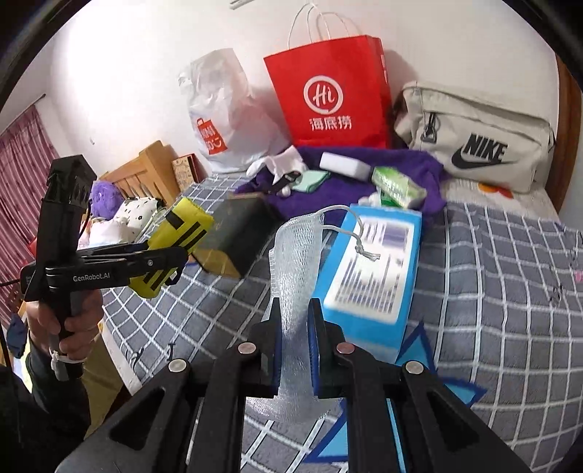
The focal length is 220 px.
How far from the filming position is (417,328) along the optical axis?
196mm

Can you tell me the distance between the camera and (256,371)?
6.7 centimetres

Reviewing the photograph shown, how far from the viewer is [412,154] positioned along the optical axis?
0.361 m

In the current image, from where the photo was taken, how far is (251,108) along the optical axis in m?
0.446

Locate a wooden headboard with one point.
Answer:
(145, 171)

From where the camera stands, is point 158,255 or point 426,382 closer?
point 426,382

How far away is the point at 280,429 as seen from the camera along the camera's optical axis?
16.0 cm

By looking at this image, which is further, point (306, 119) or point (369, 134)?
point (306, 119)

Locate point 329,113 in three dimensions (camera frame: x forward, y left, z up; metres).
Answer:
(0.399, -0.069, 0.277)

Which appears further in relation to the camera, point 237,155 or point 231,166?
point 231,166

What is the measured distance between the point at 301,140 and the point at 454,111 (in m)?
0.348

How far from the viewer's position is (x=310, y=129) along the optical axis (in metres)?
0.453

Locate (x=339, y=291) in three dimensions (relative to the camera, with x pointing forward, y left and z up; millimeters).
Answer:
(189, -37, -38)

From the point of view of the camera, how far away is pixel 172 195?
956mm

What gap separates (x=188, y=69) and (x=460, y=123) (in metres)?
0.557

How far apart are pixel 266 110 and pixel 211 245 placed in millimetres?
479

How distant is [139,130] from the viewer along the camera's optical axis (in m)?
0.853

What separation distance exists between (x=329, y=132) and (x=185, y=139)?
2.235ft

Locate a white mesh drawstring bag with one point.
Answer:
(295,261)
